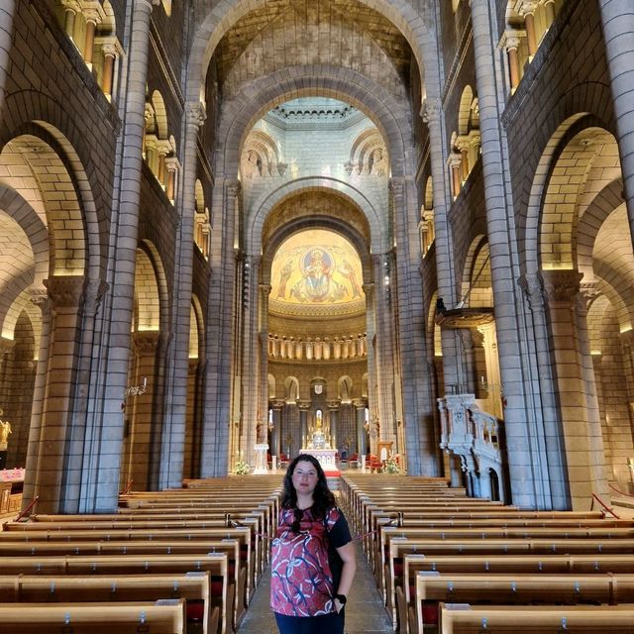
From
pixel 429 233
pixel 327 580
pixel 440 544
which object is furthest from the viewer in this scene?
pixel 429 233

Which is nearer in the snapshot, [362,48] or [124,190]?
[124,190]

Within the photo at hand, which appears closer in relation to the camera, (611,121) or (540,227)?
(611,121)

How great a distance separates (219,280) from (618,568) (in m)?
18.5

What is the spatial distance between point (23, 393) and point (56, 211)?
521 inches

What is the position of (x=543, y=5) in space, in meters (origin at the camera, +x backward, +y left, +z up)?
(-10.23, -4.50, 6.20)

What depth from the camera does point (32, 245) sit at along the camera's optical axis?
11.6m

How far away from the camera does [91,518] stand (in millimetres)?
7426

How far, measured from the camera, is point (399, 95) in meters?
23.7

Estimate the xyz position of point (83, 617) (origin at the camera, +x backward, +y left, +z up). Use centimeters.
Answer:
(-305, 138, -178)

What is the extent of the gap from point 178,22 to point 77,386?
12995 millimetres

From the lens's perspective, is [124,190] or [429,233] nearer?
[124,190]

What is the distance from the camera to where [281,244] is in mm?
39438

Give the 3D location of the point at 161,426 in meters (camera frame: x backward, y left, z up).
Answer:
(-14.77, 4.45, -3.14)

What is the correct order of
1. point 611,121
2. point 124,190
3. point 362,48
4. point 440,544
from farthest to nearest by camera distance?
point 362,48
point 124,190
point 611,121
point 440,544

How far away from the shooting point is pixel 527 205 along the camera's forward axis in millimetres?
10328

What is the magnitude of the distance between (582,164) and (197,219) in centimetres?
1413

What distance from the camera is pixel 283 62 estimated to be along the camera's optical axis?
24.0 m

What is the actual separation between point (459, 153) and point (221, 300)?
10739 millimetres

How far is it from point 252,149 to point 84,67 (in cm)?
2382

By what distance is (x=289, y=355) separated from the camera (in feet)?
150

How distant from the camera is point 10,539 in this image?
18.6 ft

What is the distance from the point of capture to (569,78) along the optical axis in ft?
28.0
